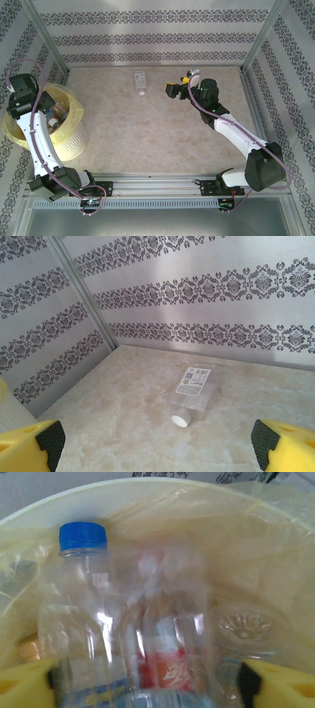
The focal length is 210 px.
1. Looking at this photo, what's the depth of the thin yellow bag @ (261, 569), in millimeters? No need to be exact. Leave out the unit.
149
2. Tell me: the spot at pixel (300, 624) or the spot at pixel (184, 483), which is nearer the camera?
spot at pixel (184, 483)
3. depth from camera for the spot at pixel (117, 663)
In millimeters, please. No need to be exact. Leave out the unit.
88
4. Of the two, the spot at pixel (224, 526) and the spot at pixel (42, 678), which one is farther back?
spot at pixel (224, 526)
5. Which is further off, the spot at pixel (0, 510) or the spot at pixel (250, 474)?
spot at pixel (250, 474)
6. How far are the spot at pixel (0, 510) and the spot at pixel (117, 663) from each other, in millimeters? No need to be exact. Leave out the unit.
126
